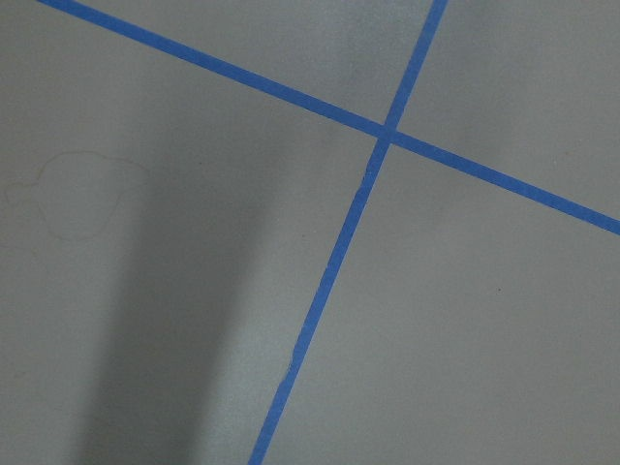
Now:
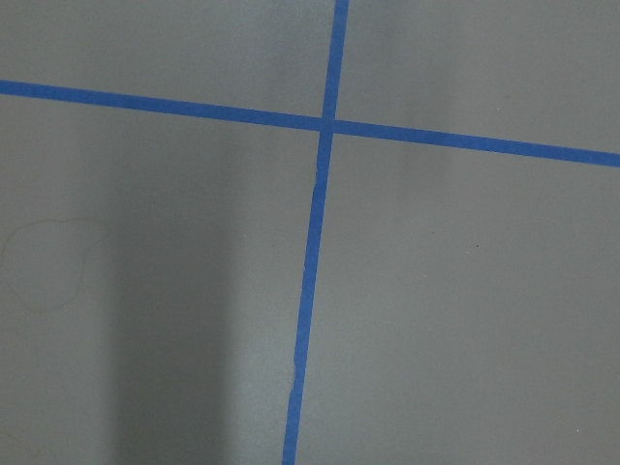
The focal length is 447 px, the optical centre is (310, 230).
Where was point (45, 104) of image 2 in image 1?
[120, 40]
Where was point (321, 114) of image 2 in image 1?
[383, 122]
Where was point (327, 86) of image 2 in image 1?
[397, 96]
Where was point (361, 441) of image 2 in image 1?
[336, 447]
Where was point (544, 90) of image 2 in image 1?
[604, 156]
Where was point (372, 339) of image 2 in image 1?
[373, 351]
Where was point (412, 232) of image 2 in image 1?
[440, 258]
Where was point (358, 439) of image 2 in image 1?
[334, 444]
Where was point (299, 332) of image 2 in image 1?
[305, 326]
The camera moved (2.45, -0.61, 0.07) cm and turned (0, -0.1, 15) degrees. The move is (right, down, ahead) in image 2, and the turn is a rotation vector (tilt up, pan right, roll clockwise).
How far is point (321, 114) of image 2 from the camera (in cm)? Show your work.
In image 1: (383, 122)
Lens distortion: small
Corrected for the turn = (383, 122) rotated by (0, 0.1, -15) degrees = (353, 107)
Parallax in x = 353 − 321 = 32 px
Pixels from centre = 353 − 310 = 43 px
Depth = (focal length × move right − pixels from centre × move ahead) / parallax = (447 × 2.45 − 43 × 0.07) / 32 = (1095.15 − 3.01) / 32 = 1092.14 / 32 = 34.1 cm
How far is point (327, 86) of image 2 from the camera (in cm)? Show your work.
In image 1: (397, 96)
Lens distortion: small
Corrected for the turn = (397, 96) rotated by (0, 0.1, -15) degrees = (360, 78)
Parallax in x = 360 − 327 = 33 px
Pixels from centre = 360 − 310 = 50 px
Depth = (focal length × move right − pixels from centre × move ahead) / parallax = (447 × 2.45 − 50 × 0.07) / 33 = (1095.15 − 3.5) / 33 = 1091.65 / 33 = 33.1 cm
